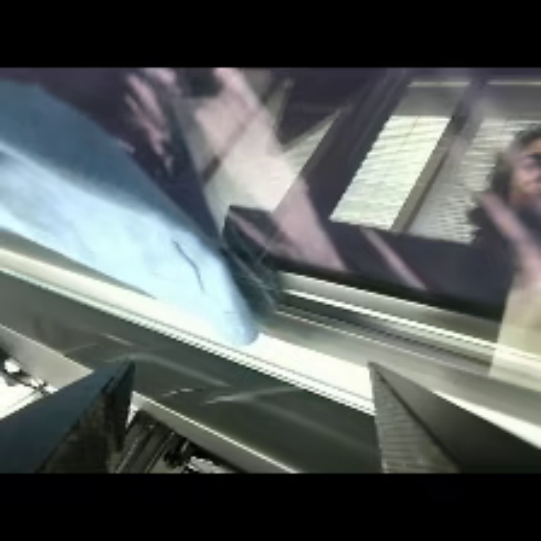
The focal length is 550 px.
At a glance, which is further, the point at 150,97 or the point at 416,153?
the point at 150,97

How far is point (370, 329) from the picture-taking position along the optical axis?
7.49 inches

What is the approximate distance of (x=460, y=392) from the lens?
0.190 meters

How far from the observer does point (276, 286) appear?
0.200 metres

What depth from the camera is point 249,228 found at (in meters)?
0.176

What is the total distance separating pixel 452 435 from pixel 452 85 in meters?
0.061

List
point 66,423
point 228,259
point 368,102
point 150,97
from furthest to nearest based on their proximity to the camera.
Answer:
point 228,259 > point 150,97 > point 368,102 > point 66,423

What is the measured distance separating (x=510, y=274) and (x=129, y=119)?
0.363 ft

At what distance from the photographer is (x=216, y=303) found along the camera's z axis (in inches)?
8.60

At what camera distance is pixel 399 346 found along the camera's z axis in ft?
0.614

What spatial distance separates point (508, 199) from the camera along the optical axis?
11.3cm

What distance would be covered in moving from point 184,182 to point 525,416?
134mm

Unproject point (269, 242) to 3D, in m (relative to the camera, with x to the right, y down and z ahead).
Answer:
(0.011, -0.019, 0.177)

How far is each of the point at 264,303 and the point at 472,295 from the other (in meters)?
0.086

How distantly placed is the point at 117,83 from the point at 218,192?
4.1 cm

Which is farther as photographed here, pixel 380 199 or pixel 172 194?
pixel 172 194

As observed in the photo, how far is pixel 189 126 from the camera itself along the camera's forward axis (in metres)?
0.149

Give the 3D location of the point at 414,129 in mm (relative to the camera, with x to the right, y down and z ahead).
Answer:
(36, -34, 111)

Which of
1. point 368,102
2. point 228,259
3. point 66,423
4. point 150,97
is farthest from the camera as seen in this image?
point 228,259

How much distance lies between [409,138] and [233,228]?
0.078 m

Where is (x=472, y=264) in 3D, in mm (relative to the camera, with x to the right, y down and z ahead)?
(58, -9, 136)

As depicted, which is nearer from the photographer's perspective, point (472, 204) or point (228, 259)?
point (472, 204)

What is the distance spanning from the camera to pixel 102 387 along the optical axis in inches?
3.97
